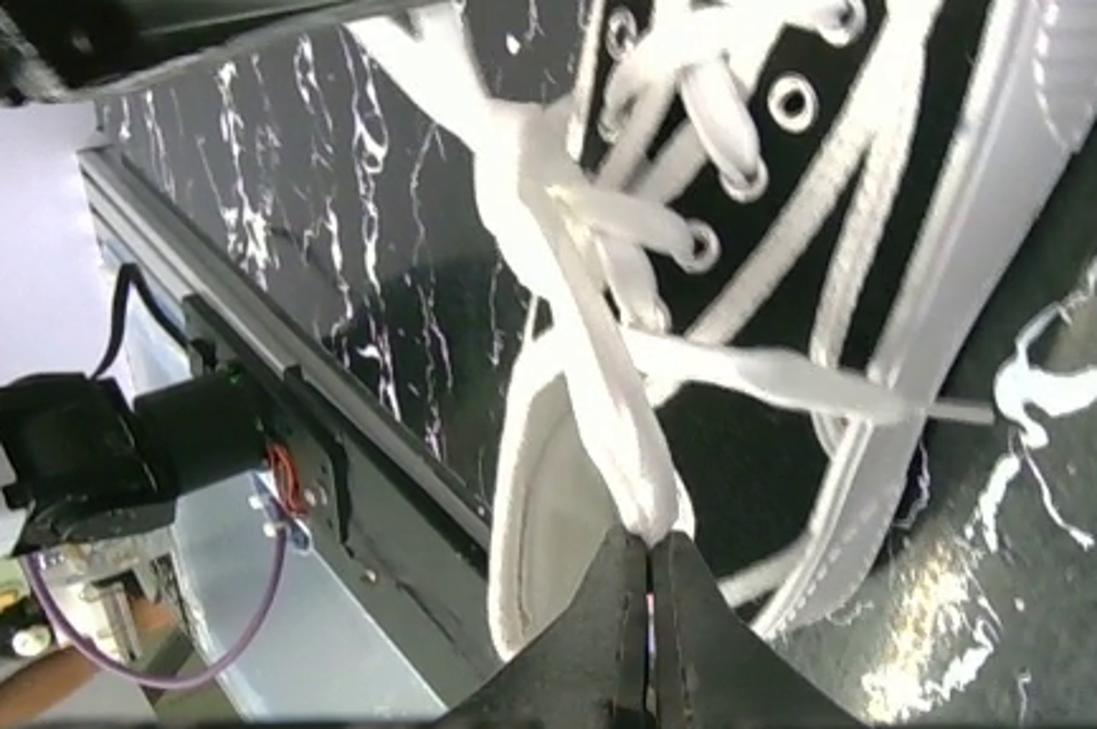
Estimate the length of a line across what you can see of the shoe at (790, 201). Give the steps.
Actual size ≈ 9.0 cm
Opposite edges: (573, 99), (985, 293)
Size in the image = √((985 - 573)² + (293 - 99)²) = 455 px
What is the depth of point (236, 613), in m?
0.856
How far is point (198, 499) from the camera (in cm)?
81.7
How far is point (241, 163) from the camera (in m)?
0.502
